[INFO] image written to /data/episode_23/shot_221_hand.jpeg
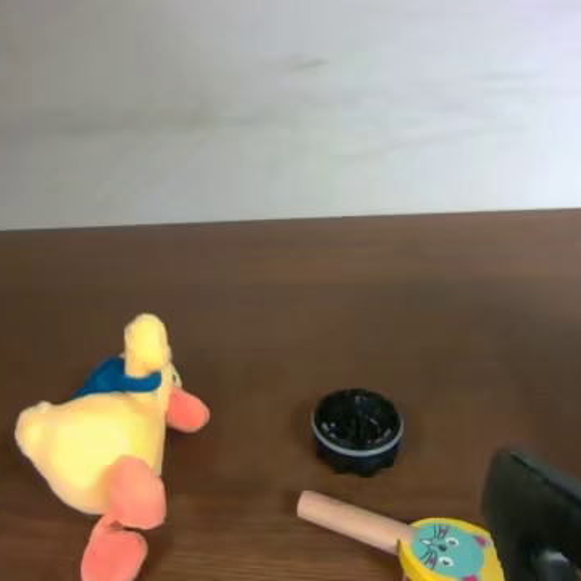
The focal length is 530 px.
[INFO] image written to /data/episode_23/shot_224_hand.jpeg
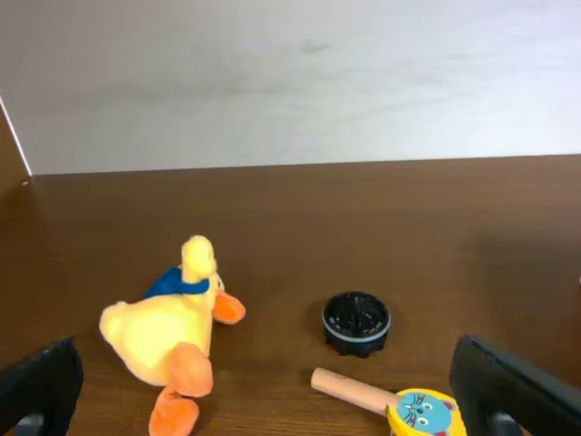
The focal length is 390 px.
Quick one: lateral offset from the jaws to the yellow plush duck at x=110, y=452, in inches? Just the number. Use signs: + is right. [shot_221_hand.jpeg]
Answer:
-2.6
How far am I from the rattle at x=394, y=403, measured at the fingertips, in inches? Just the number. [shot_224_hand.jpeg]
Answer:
7.4
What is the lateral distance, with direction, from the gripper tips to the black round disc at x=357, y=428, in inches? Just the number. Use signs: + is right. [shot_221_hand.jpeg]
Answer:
2.7
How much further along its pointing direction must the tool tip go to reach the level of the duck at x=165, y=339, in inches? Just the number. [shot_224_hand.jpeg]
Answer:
5.2
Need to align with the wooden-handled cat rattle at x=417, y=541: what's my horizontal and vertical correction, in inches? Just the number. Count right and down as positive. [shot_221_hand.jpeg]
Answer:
(3.2, 5.5)
